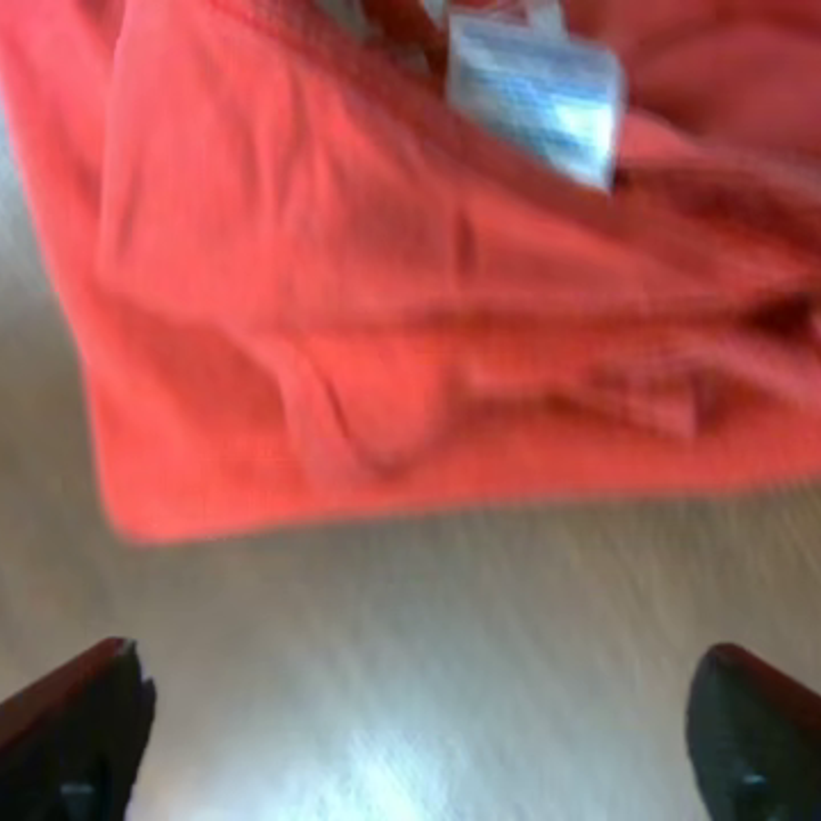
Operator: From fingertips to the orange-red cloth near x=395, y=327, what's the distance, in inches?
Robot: Looks like 3 inches.
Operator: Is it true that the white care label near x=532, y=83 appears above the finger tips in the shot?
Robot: Yes.
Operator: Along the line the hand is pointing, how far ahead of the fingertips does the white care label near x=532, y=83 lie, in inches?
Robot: 3 inches more.
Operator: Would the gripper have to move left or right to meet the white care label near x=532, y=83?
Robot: That's right.
